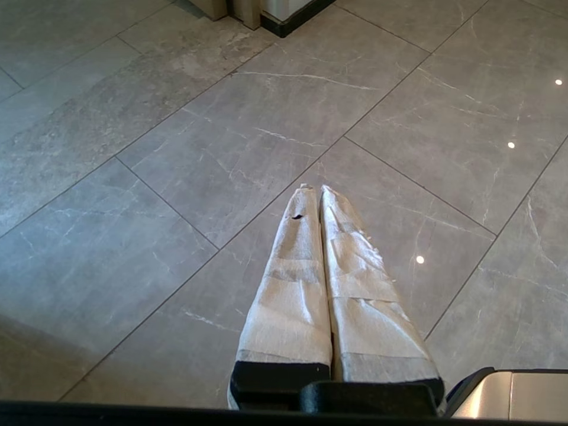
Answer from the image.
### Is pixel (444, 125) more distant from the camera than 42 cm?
yes

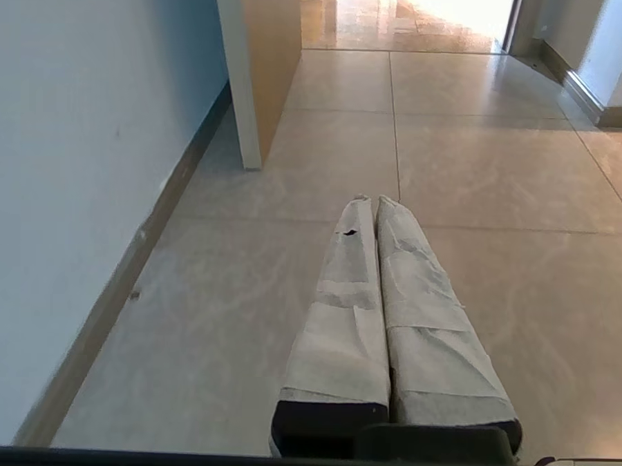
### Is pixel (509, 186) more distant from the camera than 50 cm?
yes

